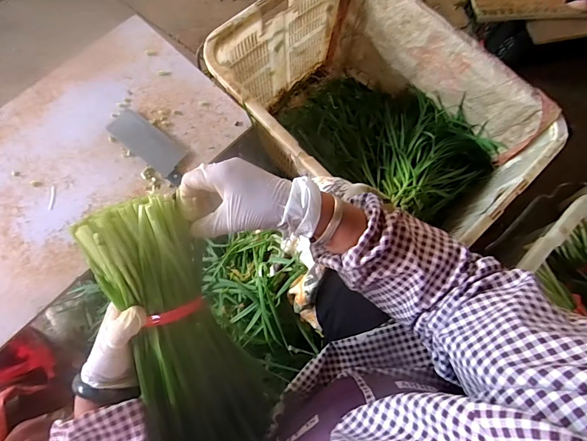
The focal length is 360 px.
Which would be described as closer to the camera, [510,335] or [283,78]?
[510,335]

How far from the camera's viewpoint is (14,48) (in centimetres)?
115.1

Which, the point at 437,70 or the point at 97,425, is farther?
the point at 437,70

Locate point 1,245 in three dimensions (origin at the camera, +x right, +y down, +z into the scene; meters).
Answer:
(-0.557, 0.046, 0.665)

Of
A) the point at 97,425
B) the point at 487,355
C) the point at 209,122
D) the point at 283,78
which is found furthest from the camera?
the point at 283,78

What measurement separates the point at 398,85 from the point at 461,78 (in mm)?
220

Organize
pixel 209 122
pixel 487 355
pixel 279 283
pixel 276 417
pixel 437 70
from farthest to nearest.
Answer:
pixel 437 70, pixel 209 122, pixel 279 283, pixel 276 417, pixel 487 355

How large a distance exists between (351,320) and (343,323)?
0.045 feet

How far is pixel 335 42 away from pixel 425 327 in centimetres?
89.4

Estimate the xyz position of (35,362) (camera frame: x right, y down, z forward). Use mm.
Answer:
(-482, 263, 669)

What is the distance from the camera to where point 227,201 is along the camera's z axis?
345mm

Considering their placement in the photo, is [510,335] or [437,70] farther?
[437,70]

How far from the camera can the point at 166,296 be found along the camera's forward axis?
1.169 ft

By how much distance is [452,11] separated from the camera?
1.18 m

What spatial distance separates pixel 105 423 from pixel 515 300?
1.287 ft

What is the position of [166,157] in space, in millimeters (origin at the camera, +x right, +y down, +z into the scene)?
(-260, -131, 712)

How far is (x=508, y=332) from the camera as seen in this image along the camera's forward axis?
0.944 feet

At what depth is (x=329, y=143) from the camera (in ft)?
3.09

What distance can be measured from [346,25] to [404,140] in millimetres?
377

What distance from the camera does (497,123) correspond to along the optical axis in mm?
807

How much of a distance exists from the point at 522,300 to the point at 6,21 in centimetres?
167.5

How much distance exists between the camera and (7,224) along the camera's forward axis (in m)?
0.68

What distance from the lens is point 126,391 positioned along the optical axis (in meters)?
0.37
